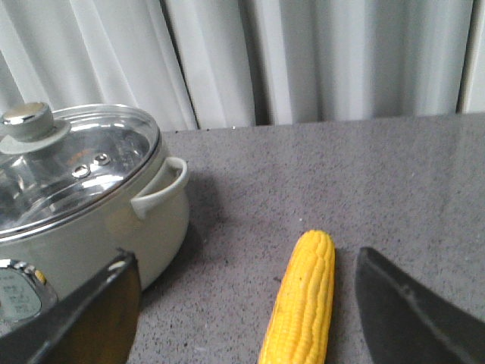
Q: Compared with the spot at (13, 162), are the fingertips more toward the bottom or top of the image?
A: bottom
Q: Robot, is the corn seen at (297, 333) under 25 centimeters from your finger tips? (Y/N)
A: Y
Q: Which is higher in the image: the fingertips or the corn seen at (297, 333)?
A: the fingertips
